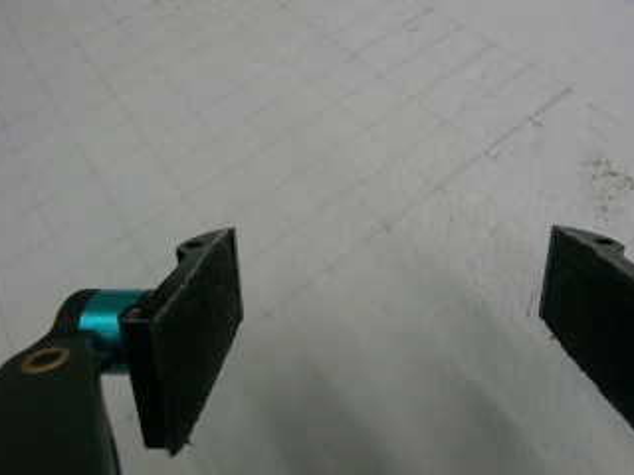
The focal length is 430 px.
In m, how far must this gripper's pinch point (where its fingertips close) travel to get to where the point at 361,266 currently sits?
0.026

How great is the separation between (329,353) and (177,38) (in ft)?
0.599

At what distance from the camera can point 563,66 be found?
6.60 inches

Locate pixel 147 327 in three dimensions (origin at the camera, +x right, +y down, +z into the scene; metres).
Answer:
(-0.025, 0.014, 0.066)

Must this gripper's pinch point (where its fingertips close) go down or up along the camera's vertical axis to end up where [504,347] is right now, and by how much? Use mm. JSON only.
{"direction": "down", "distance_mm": 24}

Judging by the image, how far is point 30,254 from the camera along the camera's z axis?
0.165 meters

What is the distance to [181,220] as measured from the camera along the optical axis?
161mm

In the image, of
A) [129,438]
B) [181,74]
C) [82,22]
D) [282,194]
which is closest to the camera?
[129,438]

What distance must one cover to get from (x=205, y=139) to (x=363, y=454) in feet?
0.435

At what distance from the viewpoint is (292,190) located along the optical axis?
6.25 inches

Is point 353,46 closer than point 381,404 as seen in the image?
No

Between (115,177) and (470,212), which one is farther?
(115,177)

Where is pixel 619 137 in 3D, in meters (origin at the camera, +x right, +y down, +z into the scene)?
(0.108, -0.036, 0.145)

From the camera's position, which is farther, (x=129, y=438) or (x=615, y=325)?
(x=129, y=438)

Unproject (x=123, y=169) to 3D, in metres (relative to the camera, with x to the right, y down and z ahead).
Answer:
(-0.078, -0.028, 0.180)

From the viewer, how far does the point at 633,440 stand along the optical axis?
0.099 metres

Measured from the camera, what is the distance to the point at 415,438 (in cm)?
10.9

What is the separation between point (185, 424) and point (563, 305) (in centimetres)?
7.7

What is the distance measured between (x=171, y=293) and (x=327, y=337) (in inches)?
2.50

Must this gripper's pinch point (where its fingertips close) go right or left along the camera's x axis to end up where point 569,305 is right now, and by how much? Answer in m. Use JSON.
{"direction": "right", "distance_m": 0.035}

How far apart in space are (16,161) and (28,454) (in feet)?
0.610

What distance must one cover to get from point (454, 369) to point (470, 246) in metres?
0.040

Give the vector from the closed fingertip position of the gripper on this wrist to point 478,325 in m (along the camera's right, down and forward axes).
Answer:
(0.030, 0.019, 0.009)

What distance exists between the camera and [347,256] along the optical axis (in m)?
0.140

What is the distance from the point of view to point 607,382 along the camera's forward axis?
0.074 m

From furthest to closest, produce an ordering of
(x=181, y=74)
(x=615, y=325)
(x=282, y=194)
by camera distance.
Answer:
(x=181, y=74) > (x=282, y=194) > (x=615, y=325)

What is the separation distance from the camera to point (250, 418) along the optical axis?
120mm
